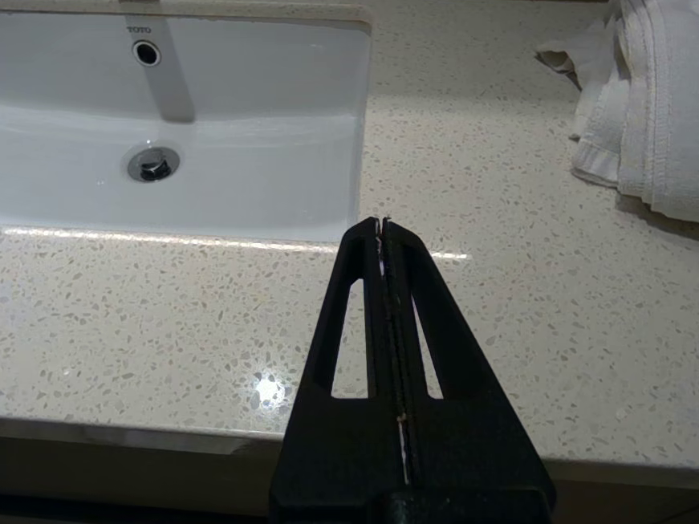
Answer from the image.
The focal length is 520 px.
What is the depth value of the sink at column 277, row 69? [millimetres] 547 millimetres.
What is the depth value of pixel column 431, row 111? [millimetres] 384 millimetres.
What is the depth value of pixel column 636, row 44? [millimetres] 299 millimetres.
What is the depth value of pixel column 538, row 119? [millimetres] 373 millimetres.
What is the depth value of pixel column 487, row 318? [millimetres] 271 millimetres.
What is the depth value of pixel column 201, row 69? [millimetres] 556 millimetres.
